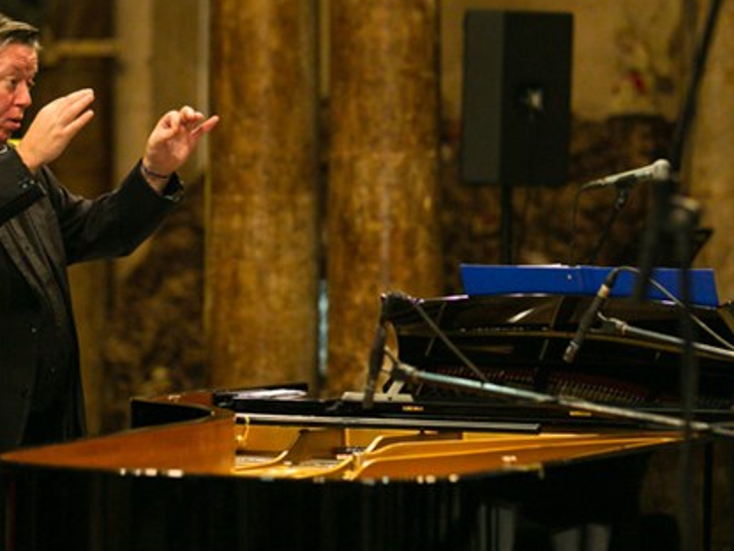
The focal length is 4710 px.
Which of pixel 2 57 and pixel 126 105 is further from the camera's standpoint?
pixel 126 105

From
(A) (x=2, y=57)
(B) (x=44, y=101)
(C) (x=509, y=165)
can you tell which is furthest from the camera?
(B) (x=44, y=101)

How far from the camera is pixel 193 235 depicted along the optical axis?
21.6 meters

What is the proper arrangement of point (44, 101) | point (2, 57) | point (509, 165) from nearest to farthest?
point (2, 57) < point (509, 165) < point (44, 101)

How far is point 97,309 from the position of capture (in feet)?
72.0

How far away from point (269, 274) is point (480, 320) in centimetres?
845

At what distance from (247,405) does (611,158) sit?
456 inches

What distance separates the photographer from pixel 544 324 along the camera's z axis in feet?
32.1

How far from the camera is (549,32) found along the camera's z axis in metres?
17.0

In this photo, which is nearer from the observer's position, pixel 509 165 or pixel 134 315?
pixel 509 165

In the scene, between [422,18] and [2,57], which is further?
[422,18]

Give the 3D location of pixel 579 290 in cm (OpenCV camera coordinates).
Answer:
(44, 3, 972)

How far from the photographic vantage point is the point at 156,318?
21747 millimetres

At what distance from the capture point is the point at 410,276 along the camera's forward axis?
17.5 meters

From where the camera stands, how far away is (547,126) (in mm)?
17068

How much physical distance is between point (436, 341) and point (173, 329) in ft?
38.4

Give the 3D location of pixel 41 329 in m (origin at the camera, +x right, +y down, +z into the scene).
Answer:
(-0.64, 0.11, 9.34)

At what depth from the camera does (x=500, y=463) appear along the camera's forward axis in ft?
29.6

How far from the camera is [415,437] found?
9.62m

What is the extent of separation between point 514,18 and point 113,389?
5.42 meters

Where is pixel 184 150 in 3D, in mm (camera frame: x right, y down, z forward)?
(-377, -257, 9728)

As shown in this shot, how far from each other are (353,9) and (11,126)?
27.0 feet

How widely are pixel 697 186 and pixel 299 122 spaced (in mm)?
3198
